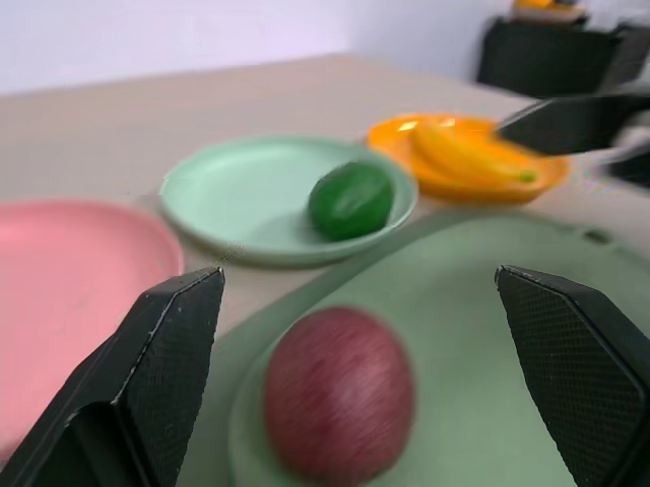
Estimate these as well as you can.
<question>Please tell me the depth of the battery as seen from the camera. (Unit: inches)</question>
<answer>I can't tell, because I don't see any battery.</answer>
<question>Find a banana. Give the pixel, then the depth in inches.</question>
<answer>(462, 152), 14.5 inches</answer>
